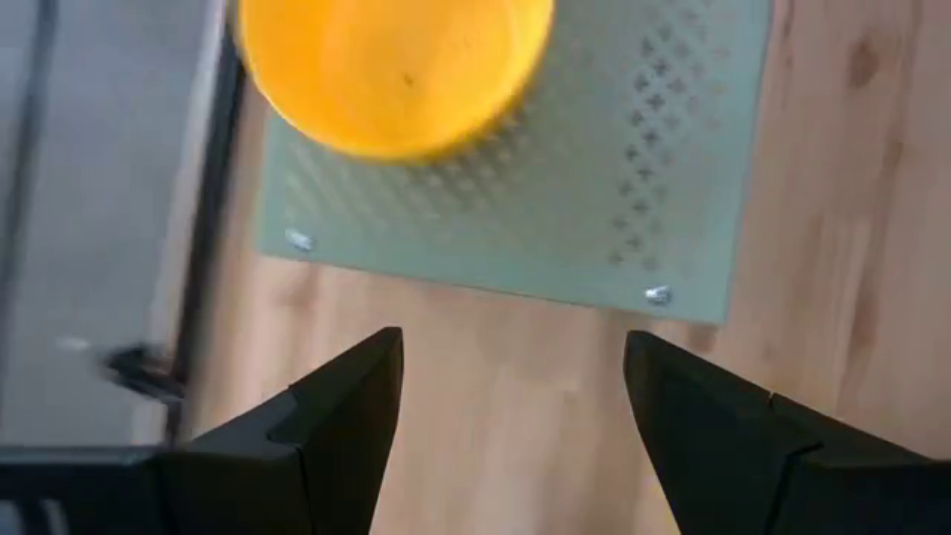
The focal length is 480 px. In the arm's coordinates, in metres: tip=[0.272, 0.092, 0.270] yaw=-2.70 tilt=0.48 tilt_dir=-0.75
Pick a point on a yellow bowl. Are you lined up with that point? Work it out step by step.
Yellow bowl: pixel (390, 67)
Spot straight below the gripper: (560, 328)
Error right in the image ≈ -0.065 m
Error up in the image ≈ 0.117 m
Image right, in the arm's axes = (cos(yaw), sin(yaw)) = (cos(-2.70), sin(-2.70)) = (-0.904, -0.427)
Image up, in the arm's axes = (-sin(yaw), cos(yaw)) = (0.427, -0.904)
Move = error right × image right + error up × image up = -0.065 × (-0.904, -0.427) + 0.117 × (0.427, -0.904) = (0.109, -0.078) m
Target = tip + move = (0.272, 0.092) + (0.109, -0.078) = (0.381, 0.014) m
Length of the move = √(0.109² + (-0.078)²) = 0.134 m
Lined up (within 0.02 m)? 0.134 ≥ 0.02, so no
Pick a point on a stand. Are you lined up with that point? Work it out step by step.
Stand: pixel (596, 193)
Spot straight below the gripper: (560, 328)
Error right in the image ≈ 0.024 m
Error up in the image ≈ 0.066 m
Image right, in the arm's axes = (cos(yaw), sin(yaw)) = (cos(-2.70), sin(-2.70)) = (-0.904, -0.427)
Image up, in the arm's axes = (-sin(yaw), cos(yaw)) = (0.427, -0.904)
Move = error right × image right + error up × image up = 0.024 × (-0.904, -0.427) + 0.066 × (0.427, -0.904) = (0.006, -0.070) m
Target = tip + move = (0.272, 0.092) + (0.006, -0.070) = (0.278, 0.022) m
Length of the move = √(0.006² + (-0.070)²) = 0.070 m
Lined up (within 0.02 m)? 0.070 ≥ 0.02, so no
